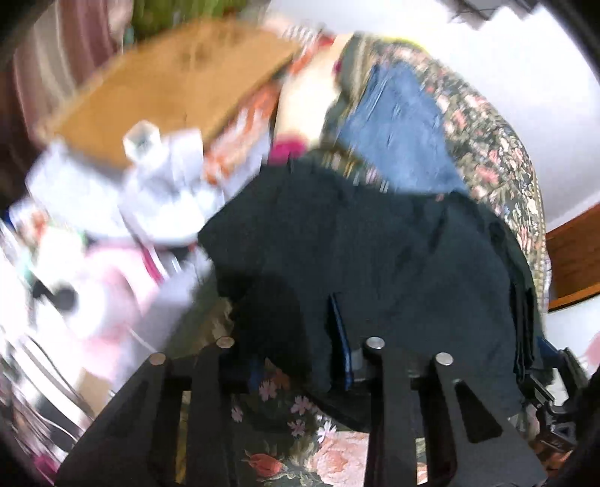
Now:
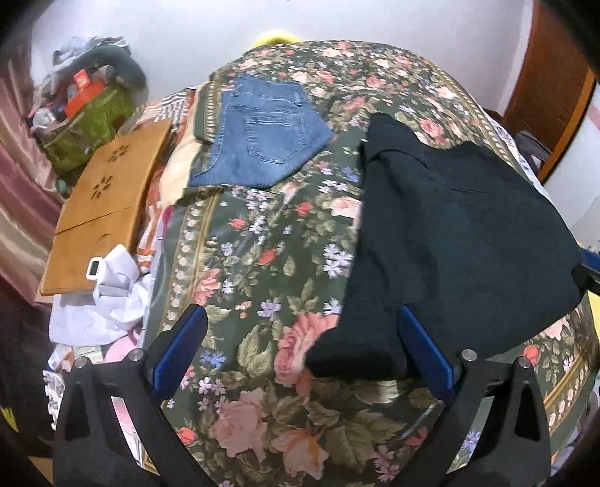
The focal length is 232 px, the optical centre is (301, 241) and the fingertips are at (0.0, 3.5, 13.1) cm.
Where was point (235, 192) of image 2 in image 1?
[370, 175]
